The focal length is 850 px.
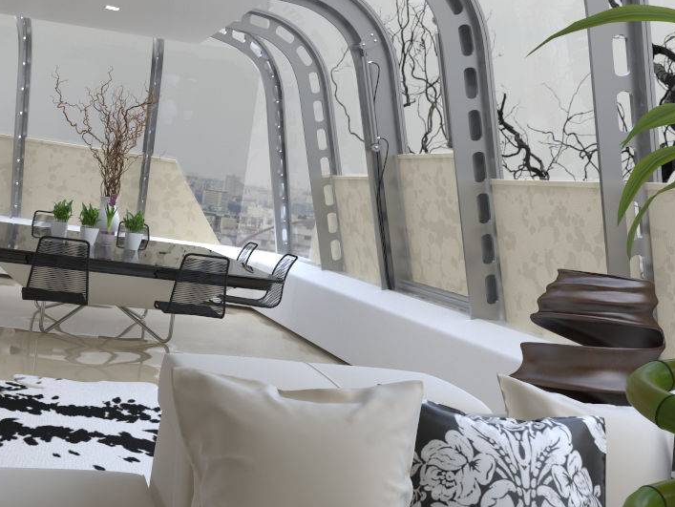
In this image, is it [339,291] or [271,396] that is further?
[339,291]

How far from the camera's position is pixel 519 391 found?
7.61 feet

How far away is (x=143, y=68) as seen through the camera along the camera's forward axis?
10.0 metres

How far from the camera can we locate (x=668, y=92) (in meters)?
4.48

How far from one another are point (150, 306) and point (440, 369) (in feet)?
8.34

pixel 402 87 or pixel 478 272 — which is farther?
pixel 402 87

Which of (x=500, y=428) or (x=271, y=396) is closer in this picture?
(x=271, y=396)

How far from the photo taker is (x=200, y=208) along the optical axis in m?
10.6

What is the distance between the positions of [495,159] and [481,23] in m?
0.95

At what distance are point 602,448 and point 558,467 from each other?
23 cm

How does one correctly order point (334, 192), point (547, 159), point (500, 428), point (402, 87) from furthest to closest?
point (334, 192) > point (402, 87) > point (547, 159) > point (500, 428)

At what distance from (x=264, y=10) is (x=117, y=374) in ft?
13.8

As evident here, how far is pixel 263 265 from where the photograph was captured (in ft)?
33.2

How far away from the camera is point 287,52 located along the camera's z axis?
8.66 m

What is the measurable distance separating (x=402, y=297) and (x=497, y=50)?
7.55 ft

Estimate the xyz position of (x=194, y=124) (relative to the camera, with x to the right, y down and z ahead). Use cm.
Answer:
(-176, -159, 1031)

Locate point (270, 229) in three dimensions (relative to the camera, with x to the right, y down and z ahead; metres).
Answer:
(-0.86, -0.31, 10.86)

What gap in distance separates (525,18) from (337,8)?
2.10m

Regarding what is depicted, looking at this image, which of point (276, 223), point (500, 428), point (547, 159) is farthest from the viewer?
point (276, 223)

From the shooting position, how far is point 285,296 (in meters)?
9.21

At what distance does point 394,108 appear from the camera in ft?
24.2

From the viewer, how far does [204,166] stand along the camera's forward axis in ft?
34.5

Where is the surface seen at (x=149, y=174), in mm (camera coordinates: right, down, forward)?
(-2339, -986, 10398)
